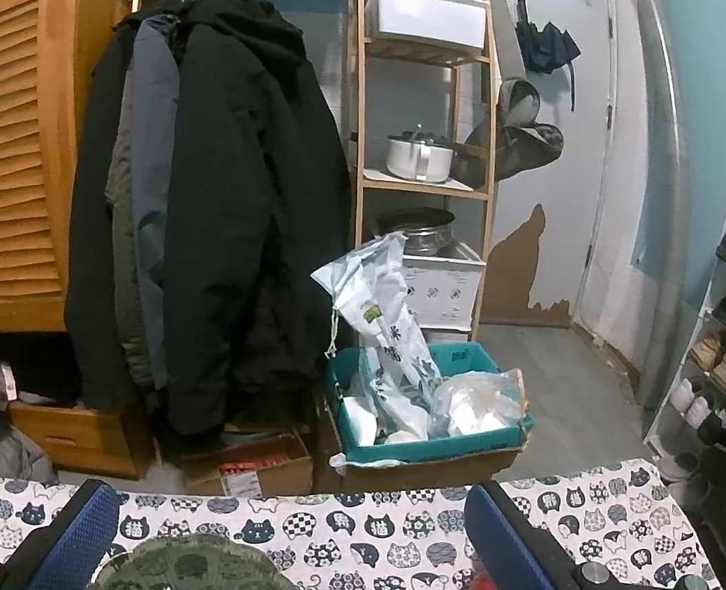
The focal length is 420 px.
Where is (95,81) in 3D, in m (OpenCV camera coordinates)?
(-0.415, -0.381, 0.530)

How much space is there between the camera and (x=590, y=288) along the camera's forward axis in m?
1.864

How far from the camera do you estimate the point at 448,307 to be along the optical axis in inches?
36.04

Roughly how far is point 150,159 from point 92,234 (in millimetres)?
155

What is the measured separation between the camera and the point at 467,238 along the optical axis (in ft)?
4.008

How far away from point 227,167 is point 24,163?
38.9 centimetres

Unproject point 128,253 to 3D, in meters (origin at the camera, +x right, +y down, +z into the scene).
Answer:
(-0.346, -0.073, 0.561)

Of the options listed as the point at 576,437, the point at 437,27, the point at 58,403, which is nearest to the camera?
the point at 437,27

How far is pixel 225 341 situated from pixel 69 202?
374 mm

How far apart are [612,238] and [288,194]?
1690mm

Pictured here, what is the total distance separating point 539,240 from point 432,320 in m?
1.133

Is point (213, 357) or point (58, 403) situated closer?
point (213, 357)

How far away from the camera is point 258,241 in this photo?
622 millimetres

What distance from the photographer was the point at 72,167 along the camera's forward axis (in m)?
0.558

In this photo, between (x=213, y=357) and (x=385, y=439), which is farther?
(x=385, y=439)

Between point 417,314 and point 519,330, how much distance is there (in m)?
1.181

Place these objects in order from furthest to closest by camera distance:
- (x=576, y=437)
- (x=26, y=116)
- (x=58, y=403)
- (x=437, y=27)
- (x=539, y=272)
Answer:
(x=539, y=272), (x=576, y=437), (x=58, y=403), (x=437, y=27), (x=26, y=116)

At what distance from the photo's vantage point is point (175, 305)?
0.569 meters

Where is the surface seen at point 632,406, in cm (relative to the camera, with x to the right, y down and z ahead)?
(111.6, 38.6, 140.7)

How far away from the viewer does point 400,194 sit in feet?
3.613

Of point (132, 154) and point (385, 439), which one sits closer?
point (132, 154)

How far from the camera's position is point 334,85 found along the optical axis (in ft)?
3.329

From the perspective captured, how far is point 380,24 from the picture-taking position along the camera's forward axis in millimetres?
684
